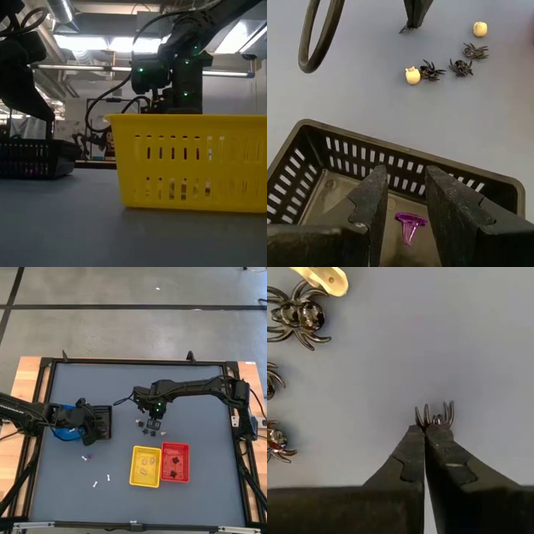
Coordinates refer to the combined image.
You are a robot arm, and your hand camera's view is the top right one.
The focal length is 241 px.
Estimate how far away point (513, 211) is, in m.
0.14
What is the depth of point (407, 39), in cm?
29.7
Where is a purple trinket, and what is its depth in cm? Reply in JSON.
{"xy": [408, 227], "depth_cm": 17.9}
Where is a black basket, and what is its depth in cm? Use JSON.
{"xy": [285, 184], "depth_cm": 16.2}
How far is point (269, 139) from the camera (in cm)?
22.5
